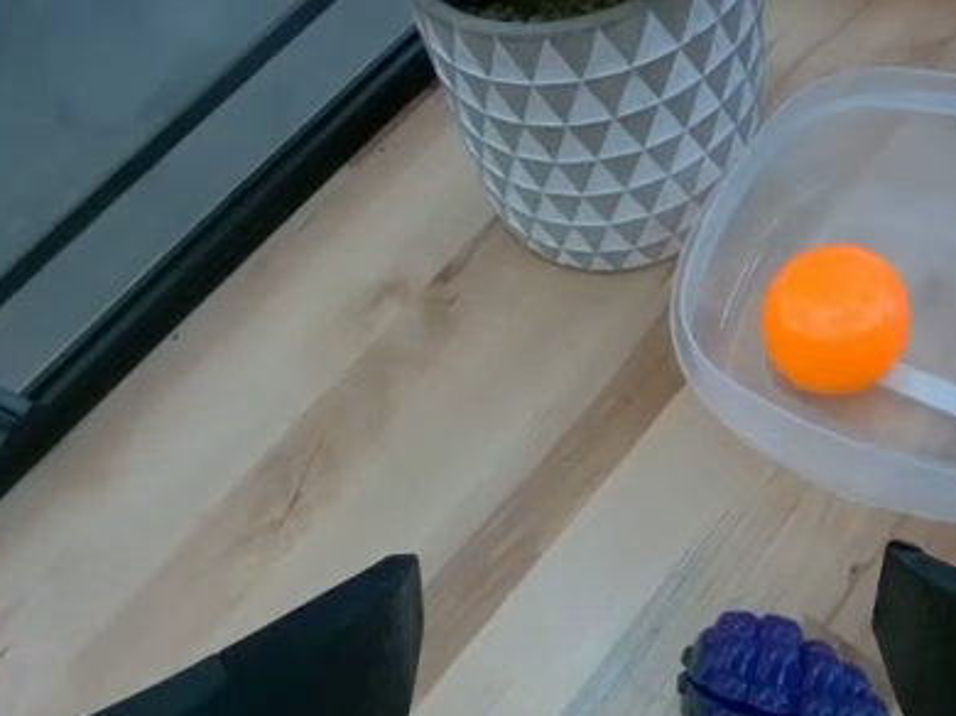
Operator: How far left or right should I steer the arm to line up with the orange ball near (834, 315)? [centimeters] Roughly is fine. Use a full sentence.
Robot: The left-right offset of the orange ball near (834, 315) with respect to the end effector is 8 centimetres to the right.
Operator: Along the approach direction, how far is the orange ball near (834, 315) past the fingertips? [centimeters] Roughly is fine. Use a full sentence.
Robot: Moving straight along its axis, the tool tip reaches the level of the orange ball near (834, 315) after 18 centimetres.
